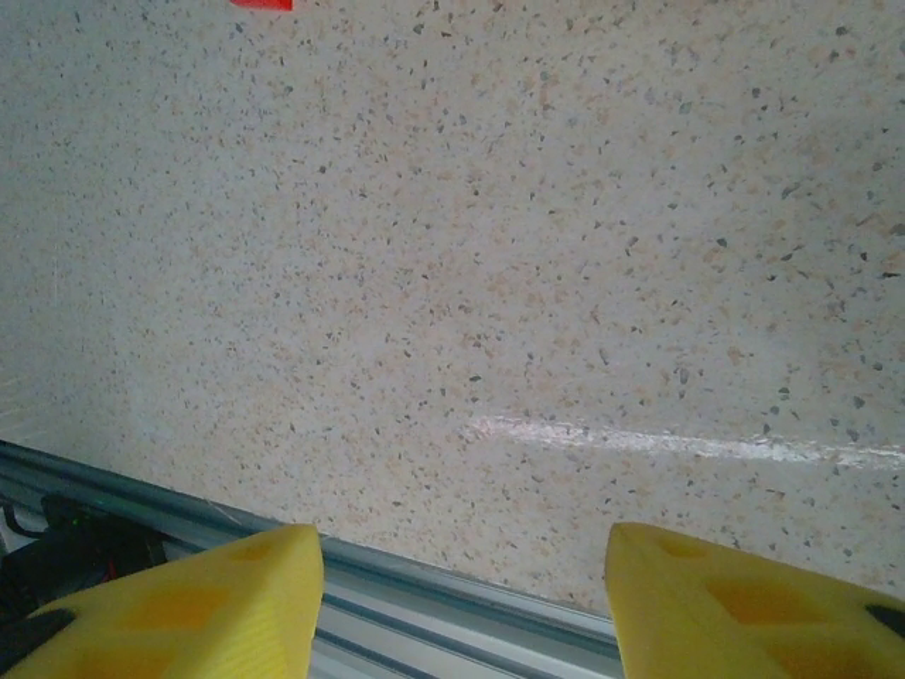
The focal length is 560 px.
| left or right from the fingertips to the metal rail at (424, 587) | left |
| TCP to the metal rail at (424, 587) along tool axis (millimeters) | 132 |
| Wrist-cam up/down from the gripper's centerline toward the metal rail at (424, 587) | down |
